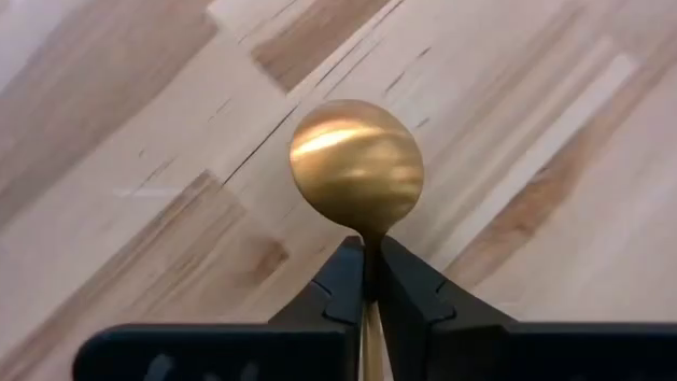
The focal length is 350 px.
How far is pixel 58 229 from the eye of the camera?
0.398ft

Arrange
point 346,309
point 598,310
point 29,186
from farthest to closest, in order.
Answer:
point 598,310, point 29,186, point 346,309

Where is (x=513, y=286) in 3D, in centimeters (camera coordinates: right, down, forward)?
(7.1, 3.9, 13.9)

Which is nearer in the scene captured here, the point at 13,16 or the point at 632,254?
the point at 13,16

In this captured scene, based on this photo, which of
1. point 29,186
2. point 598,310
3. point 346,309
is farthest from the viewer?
point 598,310

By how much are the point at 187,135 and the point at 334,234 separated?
2.57 inches

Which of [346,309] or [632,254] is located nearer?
[346,309]

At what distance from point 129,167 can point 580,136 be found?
17.9 centimetres

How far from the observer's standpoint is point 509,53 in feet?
0.47

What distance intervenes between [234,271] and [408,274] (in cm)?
7.4

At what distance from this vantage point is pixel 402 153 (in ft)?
0.33

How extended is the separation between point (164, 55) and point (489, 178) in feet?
0.44

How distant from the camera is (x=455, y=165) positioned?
13.9 cm

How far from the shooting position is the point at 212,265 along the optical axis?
127mm

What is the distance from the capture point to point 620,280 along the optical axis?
0.476 feet

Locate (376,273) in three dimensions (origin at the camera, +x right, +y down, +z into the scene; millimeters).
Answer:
(10, 23, 94)

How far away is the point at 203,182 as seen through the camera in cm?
12.8

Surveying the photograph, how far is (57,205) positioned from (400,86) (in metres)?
0.13

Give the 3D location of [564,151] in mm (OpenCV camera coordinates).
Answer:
(94, -16, 145)

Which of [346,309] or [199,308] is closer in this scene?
[346,309]

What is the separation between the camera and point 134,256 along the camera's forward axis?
124 millimetres

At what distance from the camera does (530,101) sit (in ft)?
0.47

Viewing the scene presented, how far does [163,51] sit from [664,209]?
21.5 centimetres
